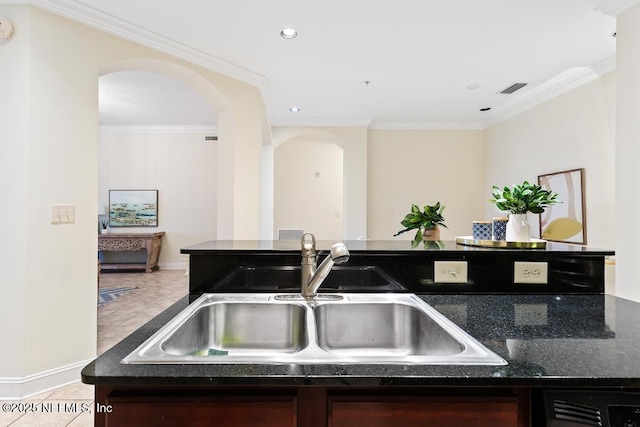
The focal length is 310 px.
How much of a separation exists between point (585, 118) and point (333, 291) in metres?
3.57

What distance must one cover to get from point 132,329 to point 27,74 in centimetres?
224

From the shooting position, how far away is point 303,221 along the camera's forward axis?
7094mm

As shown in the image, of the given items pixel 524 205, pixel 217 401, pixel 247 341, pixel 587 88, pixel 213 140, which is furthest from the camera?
pixel 213 140

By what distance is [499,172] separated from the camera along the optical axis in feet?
15.3

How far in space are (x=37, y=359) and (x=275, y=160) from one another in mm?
5573

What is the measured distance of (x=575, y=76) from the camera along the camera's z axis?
3.24 metres

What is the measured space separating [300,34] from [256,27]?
35 centimetres

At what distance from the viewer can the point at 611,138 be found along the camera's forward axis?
9.46ft

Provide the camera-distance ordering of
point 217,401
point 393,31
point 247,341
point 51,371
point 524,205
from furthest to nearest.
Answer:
point 393,31
point 51,371
point 524,205
point 247,341
point 217,401

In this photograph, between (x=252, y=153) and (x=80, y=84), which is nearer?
(x=80, y=84)

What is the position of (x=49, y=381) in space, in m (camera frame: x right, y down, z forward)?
(-1.73, 1.07, 2.00)

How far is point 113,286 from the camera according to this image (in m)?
4.63

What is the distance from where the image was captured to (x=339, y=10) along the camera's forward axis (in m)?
2.21

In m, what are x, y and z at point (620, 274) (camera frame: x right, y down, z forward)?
(1.92, 0.39, 2.00)

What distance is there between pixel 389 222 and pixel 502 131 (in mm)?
2113

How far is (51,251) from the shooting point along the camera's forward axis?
2027mm

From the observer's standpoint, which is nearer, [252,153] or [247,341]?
[247,341]

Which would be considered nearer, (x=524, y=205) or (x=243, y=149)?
(x=524, y=205)

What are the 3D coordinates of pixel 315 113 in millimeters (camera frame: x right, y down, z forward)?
(-65, -1451, 4543)

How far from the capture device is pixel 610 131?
2.90 metres

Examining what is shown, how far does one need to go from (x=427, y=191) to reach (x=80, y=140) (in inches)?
177

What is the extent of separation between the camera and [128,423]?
1.89ft
